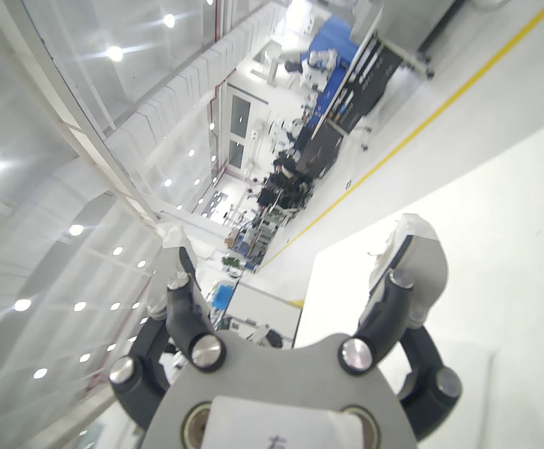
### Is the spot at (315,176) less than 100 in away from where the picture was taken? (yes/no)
No

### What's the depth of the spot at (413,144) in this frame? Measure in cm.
About 179.7 cm

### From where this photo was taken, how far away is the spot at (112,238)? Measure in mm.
About 3874 mm

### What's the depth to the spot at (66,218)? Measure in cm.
About 272.7 cm

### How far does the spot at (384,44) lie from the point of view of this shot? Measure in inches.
About 74.7 in

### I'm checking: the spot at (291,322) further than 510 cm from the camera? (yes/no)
No

